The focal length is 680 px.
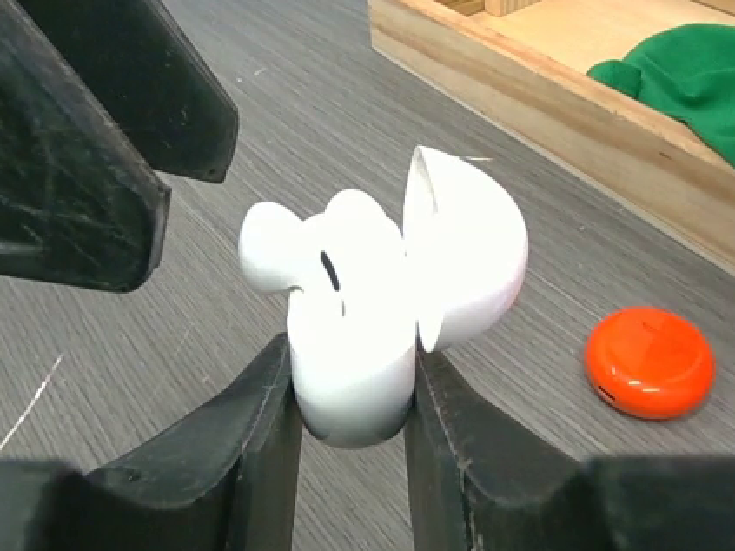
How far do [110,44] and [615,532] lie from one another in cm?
10.6

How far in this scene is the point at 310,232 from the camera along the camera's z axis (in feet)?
0.38

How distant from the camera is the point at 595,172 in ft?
1.21

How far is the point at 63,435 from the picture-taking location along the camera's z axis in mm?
286

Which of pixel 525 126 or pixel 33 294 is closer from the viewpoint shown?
pixel 33 294

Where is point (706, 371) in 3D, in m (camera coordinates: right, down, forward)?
(0.131, 0.037, 0.264)

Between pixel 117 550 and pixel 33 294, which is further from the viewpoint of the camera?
pixel 33 294

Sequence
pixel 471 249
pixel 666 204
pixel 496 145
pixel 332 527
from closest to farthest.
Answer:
1. pixel 471 249
2. pixel 332 527
3. pixel 666 204
4. pixel 496 145

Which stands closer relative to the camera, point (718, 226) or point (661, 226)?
point (718, 226)

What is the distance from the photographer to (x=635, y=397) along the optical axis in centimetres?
26.2

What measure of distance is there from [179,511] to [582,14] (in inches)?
21.10

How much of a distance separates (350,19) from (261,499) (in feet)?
1.68

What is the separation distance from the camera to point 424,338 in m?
0.11

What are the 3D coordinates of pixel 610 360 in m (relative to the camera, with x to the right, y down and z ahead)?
(0.097, 0.034, 0.271)

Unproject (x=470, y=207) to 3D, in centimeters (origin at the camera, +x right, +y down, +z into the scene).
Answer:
(1.7, -1.1, 11.1)

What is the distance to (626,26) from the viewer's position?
492 millimetres

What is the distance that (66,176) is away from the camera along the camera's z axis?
0.245 feet

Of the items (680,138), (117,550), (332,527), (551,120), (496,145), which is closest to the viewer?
(117,550)

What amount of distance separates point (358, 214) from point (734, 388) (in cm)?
22.4

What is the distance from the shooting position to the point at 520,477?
0.07 metres

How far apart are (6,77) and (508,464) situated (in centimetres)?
6.9

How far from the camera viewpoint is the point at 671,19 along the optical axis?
0.49 m

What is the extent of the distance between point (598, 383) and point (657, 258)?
0.311 ft
